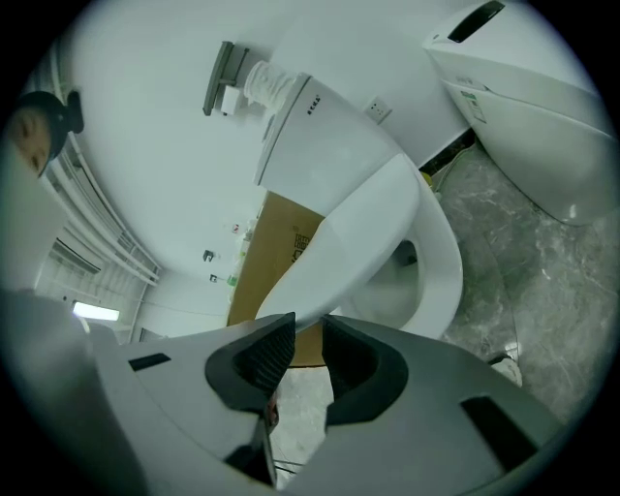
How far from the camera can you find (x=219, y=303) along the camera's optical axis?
3035 millimetres

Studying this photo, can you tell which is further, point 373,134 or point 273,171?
point 273,171

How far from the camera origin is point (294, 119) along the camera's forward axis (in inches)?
11.14

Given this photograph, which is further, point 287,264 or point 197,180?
point 197,180

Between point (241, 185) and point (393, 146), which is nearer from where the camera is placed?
point (393, 146)

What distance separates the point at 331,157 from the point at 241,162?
54.5cm

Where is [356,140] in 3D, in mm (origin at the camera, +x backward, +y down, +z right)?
(-308, -257, 118)

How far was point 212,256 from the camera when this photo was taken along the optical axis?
5.478 feet

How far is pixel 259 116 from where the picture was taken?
474 millimetres

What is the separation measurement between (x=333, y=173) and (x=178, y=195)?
1.153 meters

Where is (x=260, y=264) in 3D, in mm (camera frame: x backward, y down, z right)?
(-544, 79, -191)

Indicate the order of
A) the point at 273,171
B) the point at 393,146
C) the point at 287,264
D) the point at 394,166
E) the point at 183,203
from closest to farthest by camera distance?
1. the point at 394,166
2. the point at 393,146
3. the point at 273,171
4. the point at 287,264
5. the point at 183,203

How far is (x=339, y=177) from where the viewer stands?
15.86 inches

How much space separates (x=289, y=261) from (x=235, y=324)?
1.047ft

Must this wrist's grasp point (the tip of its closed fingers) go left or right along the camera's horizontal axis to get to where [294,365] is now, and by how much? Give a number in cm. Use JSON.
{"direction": "left", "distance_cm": 4.8}

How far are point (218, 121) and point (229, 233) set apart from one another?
3.038ft

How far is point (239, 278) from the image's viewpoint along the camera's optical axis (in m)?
0.481

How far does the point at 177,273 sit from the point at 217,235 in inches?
113.75

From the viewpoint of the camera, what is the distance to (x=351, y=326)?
8.2 cm

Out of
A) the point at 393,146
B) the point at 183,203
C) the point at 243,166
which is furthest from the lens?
the point at 183,203

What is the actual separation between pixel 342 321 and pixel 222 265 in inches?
88.05

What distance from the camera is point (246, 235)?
0.809 metres

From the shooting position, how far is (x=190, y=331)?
8.076 ft

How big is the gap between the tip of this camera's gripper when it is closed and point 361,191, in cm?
35.1

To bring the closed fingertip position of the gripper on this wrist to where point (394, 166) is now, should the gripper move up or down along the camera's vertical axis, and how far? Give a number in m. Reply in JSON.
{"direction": "up", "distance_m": 0.225}

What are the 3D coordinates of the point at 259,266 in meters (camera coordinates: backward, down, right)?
(-0.538, 0.086, -0.193)

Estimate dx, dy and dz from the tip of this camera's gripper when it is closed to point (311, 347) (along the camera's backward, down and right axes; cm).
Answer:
(-38.6, 34.2, 1.4)
